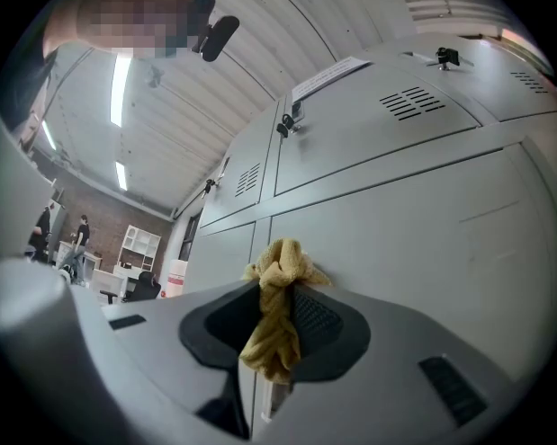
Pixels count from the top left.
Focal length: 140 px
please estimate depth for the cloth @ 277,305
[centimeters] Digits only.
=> 9.8
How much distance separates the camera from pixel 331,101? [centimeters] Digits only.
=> 18.3
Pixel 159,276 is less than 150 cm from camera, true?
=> no
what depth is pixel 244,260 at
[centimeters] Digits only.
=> 18.2
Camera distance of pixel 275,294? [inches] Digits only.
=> 3.9
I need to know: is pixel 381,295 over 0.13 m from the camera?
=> no
